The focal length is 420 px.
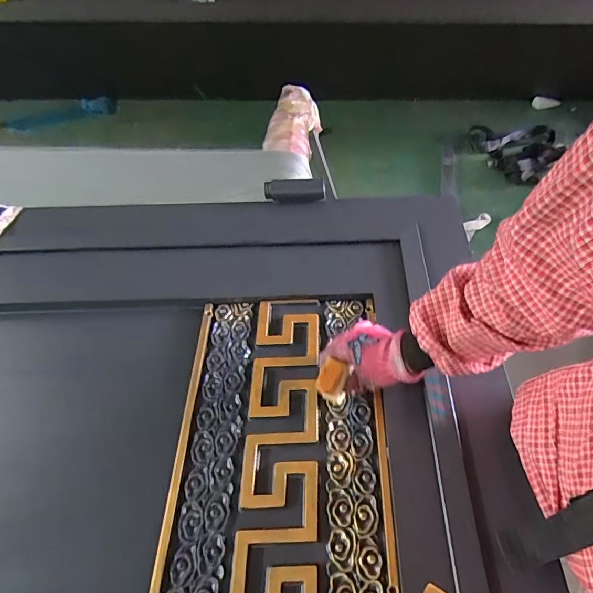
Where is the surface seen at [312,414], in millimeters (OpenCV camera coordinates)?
(24, 159, 545)

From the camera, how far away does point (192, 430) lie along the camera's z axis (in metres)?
0.559

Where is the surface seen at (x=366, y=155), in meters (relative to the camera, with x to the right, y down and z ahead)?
(0.332, -0.639, 1.931)

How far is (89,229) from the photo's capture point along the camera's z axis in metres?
0.772

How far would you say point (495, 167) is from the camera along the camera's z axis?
1834 mm

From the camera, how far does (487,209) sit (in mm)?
1790

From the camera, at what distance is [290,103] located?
1.105m

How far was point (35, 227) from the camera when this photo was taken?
2.601 feet

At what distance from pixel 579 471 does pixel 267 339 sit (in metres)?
0.420

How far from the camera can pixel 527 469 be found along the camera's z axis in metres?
0.415

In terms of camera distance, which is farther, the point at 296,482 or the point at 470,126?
the point at 470,126

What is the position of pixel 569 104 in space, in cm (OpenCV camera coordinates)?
(142.4, -99.2, 209.1)

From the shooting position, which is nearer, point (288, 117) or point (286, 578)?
point (286, 578)

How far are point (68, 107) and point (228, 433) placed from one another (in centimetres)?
217.4

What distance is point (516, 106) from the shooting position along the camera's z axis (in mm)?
2073

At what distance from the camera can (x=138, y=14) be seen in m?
1.677

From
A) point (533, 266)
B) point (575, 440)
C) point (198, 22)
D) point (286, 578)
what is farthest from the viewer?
point (198, 22)

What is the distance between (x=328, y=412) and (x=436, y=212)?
4.652 feet

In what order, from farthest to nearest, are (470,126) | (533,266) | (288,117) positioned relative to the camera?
(470,126)
(288,117)
(533,266)

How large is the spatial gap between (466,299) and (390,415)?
21.7 cm

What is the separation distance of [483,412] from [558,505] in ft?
0.546

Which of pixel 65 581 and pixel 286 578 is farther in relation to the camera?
pixel 65 581

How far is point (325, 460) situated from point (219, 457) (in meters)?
0.136
